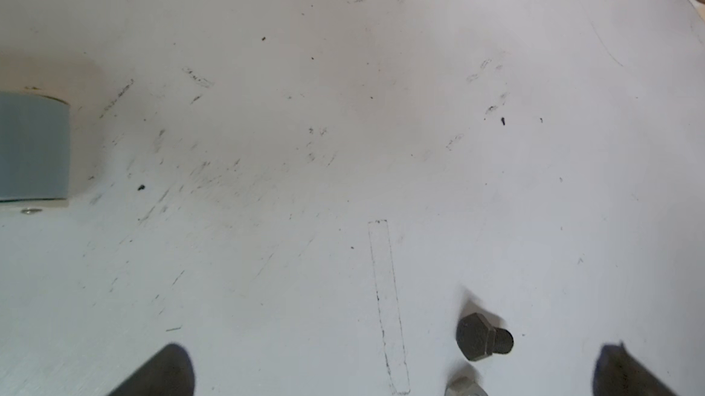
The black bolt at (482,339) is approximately 3.0 centimetres in width.
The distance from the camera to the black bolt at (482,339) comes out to 23.1 centimetres.
